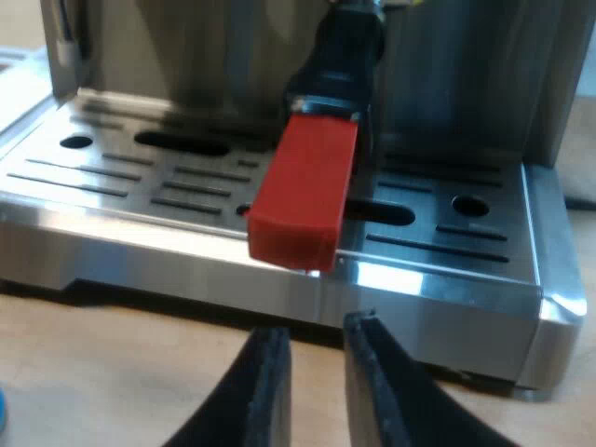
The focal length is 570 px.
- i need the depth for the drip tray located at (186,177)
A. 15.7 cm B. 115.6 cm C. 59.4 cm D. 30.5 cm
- D.
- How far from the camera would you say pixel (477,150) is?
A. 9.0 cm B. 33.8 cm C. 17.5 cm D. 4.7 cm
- B.
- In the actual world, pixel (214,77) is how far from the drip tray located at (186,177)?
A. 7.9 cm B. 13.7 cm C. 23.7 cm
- A.
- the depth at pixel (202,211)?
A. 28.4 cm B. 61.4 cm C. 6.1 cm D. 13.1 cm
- A.
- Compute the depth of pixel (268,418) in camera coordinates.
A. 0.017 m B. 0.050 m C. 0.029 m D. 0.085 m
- D.
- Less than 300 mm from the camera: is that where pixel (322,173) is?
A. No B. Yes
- B.
